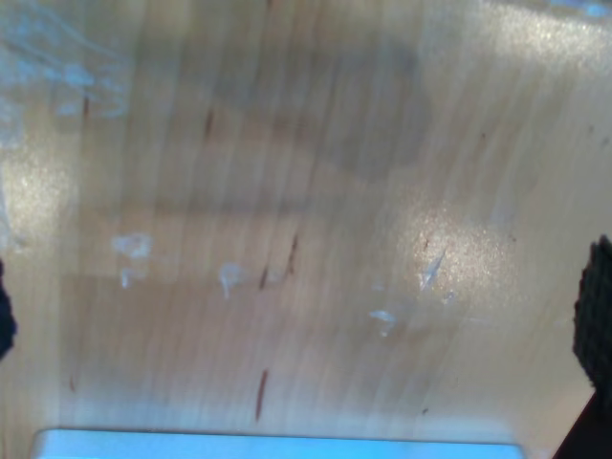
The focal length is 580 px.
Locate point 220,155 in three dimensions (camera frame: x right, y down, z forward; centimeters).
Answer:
(-1.6, -1.3, 10.1)

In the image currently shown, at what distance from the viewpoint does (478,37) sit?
0.097 m

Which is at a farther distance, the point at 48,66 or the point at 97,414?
the point at 97,414

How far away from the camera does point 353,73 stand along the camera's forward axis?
0.097 meters

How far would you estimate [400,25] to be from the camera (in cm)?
9.4

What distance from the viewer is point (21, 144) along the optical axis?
0.096 meters

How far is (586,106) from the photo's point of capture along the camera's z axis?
106 mm

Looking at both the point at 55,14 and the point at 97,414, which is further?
the point at 97,414

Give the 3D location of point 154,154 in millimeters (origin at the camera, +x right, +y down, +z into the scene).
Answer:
(-27, -13, 100)

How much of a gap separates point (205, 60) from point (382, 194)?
40mm

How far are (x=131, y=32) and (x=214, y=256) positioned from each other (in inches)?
1.69

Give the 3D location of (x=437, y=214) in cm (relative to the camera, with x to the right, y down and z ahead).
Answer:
(2.4, -0.3, 11.4)

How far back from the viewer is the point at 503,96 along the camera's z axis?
0.103m

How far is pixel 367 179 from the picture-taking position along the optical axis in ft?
0.354

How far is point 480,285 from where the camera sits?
0.125 meters

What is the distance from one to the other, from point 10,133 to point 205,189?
3.2 cm

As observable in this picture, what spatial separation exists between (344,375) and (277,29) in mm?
78

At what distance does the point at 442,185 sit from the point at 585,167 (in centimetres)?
2.8

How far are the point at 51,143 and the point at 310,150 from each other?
4.3 cm

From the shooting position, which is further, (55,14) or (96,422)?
(96,422)

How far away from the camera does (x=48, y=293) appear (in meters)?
0.111
